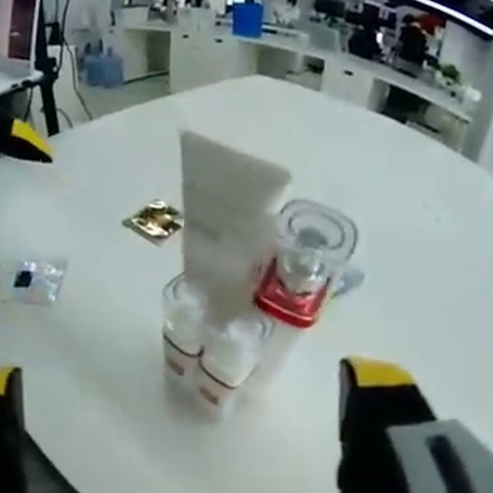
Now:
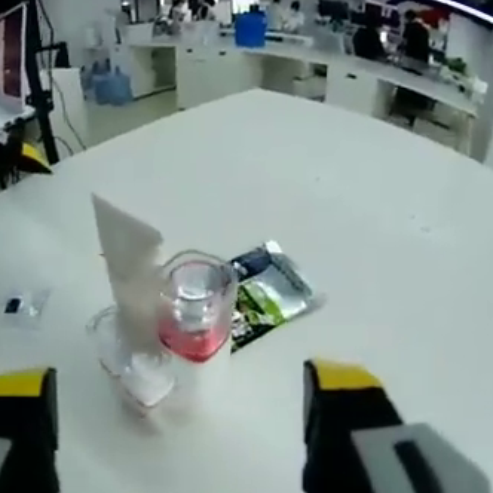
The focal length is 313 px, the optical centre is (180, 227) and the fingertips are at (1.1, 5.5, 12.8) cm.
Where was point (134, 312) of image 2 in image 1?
[219, 275]
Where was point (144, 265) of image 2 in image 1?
[255, 214]
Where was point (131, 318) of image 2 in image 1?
[209, 283]
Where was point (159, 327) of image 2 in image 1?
[256, 288]
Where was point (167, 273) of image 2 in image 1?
[284, 223]
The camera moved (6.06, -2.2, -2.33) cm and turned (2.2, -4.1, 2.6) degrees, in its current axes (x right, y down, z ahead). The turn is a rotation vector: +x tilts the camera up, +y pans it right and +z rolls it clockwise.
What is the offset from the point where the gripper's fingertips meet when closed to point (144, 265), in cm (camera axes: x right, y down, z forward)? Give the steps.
Same point in image 1: (255, 214)
Lens distortion: small
With the camera's turn undone = (255, 214) rotated by (-2.2, 4.1, -2.6) degrees = (279, 222)
Shift in x = 279 − 144 = 135 px
Pixels from centre = 279 − 180 = 99 px
Depth = (focal length × move right − pixels from centre × move ahead) ÷ shift = (313 × 6.06 − 99 × (-2.33)) ÷ 135 = (1896.78 − (-230.67)) ÷ 135 = 2127.45 ÷ 135 = 15.8 cm
Right of the camera = (x − centre x) × depth ÷ focal length = (144 − 180) × 15.8 ÷ 313 = -1.8 cm
Down from the camera = (y − centre y) × depth ÷ focal length = (265 − 227) × 15.8 ÷ 313 = 1.9 cm
Offset = (right, down, depth) − fingertips = (-1.8, 1.9, 15.8) − (1.1, 5.5, 12.8) = (-2.9, -3.6, 3.0) cm
Would closing now pinch that exact spot? no
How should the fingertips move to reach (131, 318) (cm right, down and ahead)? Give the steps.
Same point in image 1: (209, 283)
Lens distortion: small
With the camera's turn undone = (209, 283) rotated by (-2.2, 4.1, -2.6) degrees = (235, 294)
Shift in x = 235 − 131 = 104 px
Pixels from centre = 235 − 180 = 55 px
Depth = (focal length × move right − pixels from centre × move ahead) ÷ shift = (313 × 6.06 − 55 × (-2.33)) ÷ 104 = (1896.78 − (-128.15)) ÷ 104 = 2024.93 ÷ 104 = 19.5 cm
Right of the camera ≈ -3.2 cm
Down from the camera ≈ 5.9 cm
Offset = (right, down, depth) − fingertips = (-3.2, 5.9, 19.5) − (1.1, 5.5, 12.8) = (-4.3, 0.4, 6.7) cm
Would closing now pinch that exact spot? no
